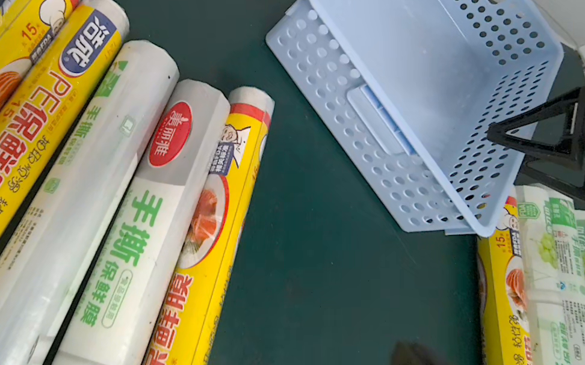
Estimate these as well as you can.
The surface at (55, 35) and the surface at (251, 234) sit about 21.0 centimeters from each other.
The z-distance from the camera to the surface at (191, 6) is 35.3 centimeters.
The surface at (251, 234) has a depth from the camera of 34.5 centimeters.
From the lens, the surface at (35, 181) is about 24.4 centimeters away.
Between the surface at (11, 337) and the surface at (91, 156), the object deeper in the scene is the surface at (91, 156).
In this image, the depth of the surface at (357, 190) is roughly 42.9 centimeters.
The camera sees the surface at (55, 35) at a depth of 24.4 centimeters.
The direct distance between the surface at (191, 6) and the surface at (357, 190) works out to 23.3 centimeters.
